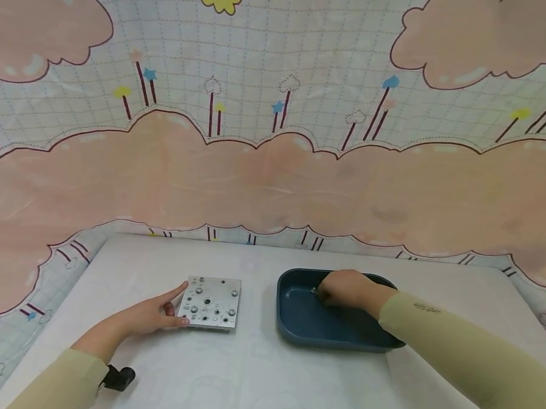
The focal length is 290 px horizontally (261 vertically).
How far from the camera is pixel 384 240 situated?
0.713 meters

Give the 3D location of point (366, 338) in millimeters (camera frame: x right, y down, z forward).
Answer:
(180, 286, 576)

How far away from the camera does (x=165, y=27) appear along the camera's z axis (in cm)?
38.4

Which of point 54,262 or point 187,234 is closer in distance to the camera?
point 54,262

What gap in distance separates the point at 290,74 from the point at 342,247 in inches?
19.03

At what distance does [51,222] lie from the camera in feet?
1.738

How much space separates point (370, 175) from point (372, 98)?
17.2 cm

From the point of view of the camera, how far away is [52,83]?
376 millimetres

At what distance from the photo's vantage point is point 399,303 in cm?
45.5

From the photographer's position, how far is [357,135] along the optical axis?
0.503 metres

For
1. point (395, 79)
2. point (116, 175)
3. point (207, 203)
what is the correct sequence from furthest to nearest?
point (207, 203)
point (116, 175)
point (395, 79)

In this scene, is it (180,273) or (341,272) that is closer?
(341,272)

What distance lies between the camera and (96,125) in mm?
446

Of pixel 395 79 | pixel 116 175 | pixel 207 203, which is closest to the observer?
pixel 395 79

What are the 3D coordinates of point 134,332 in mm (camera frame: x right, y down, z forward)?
(-234, 240, 475)

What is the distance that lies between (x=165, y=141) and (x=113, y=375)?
0.423 m

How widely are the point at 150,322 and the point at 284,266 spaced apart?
340 millimetres

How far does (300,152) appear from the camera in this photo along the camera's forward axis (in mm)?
528

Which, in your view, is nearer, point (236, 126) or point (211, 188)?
point (236, 126)

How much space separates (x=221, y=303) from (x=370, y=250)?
1.297 feet

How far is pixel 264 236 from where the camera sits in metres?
0.736

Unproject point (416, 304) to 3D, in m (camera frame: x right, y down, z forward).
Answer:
(0.209, 0.162, 0.440)

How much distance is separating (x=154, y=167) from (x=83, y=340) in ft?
1.095
